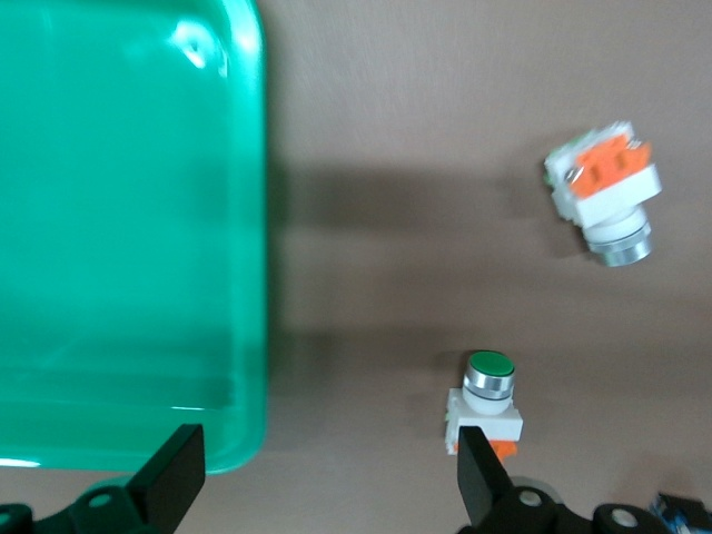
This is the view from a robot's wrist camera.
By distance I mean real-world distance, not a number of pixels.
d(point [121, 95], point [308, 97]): 3.6 inches.
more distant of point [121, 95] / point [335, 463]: Point [335, 463].
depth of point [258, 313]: 8.3 inches.
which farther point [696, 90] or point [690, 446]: Point [690, 446].
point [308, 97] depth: 8.1 inches.
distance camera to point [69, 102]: 8.2 inches.
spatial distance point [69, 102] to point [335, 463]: 10.0 inches.
